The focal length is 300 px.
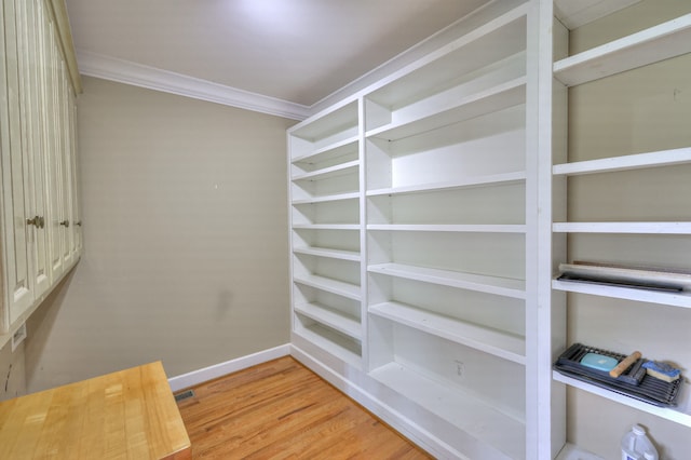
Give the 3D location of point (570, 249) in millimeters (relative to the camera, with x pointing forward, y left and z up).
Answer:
(1417, -1060, -94)

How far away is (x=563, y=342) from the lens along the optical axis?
139 cm

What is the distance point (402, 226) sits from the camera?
1.91 m

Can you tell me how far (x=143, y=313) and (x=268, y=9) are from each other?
7.67ft

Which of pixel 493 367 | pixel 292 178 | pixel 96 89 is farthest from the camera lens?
pixel 292 178

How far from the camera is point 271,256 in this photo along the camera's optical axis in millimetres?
3004

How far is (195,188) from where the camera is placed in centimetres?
259

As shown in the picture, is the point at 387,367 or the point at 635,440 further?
the point at 387,367

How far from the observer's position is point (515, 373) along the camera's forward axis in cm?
166

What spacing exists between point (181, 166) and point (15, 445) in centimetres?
205

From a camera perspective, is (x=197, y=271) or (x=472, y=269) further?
(x=197, y=271)

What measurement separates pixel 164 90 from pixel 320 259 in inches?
78.9

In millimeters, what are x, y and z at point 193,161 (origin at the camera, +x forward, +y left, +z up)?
(2570, 1296, 586)

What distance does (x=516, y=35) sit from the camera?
1425 millimetres

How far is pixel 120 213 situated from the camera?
2.28 meters

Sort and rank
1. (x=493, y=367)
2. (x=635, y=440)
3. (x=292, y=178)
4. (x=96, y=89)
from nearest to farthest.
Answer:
(x=635, y=440)
(x=493, y=367)
(x=96, y=89)
(x=292, y=178)

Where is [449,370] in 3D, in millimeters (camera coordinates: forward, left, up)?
(1974, -684, -924)

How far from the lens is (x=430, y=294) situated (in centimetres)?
208

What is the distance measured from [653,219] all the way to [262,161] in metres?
2.74

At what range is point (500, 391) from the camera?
1729 mm

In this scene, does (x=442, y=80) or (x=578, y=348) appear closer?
(x=578, y=348)

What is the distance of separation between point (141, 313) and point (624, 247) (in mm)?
3066

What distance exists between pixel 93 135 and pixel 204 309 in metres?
1.57
